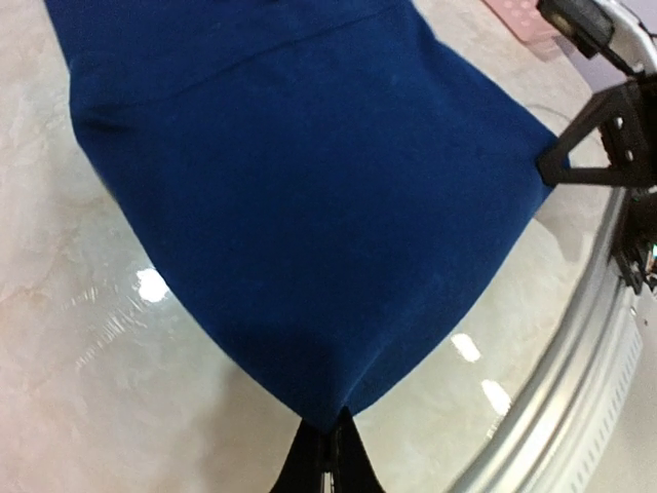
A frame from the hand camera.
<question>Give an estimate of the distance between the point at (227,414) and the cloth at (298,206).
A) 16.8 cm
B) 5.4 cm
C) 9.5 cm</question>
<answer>C</answer>
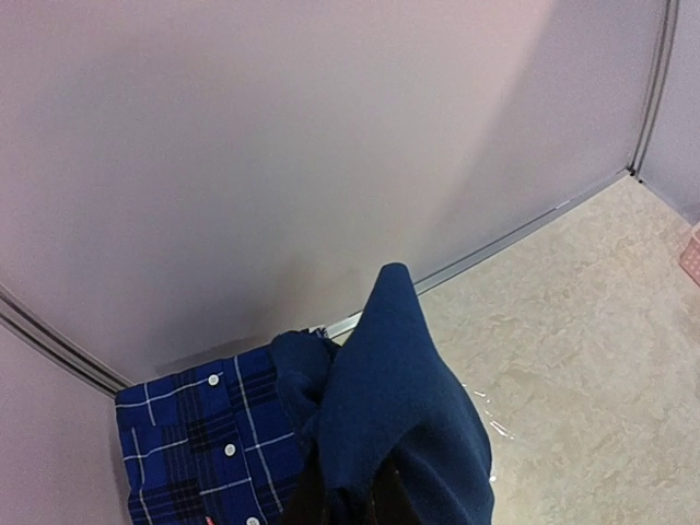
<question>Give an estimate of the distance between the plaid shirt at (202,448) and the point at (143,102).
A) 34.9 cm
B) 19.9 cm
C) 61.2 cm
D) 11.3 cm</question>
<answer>A</answer>
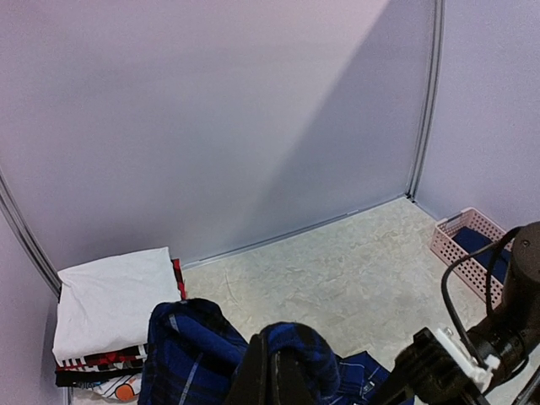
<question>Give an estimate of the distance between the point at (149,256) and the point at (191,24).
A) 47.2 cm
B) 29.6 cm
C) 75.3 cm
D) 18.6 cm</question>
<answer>A</answer>
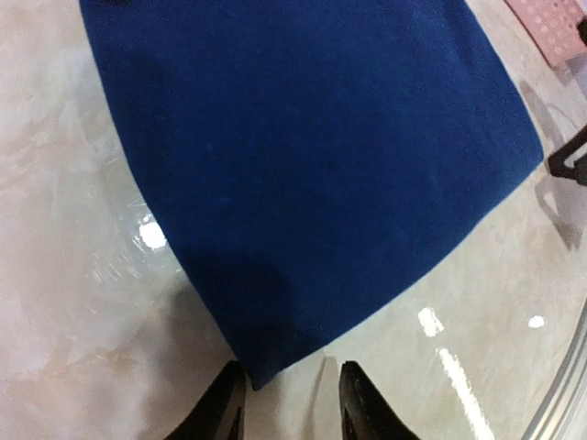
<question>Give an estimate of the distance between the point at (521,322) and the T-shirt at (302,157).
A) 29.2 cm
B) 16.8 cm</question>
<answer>B</answer>
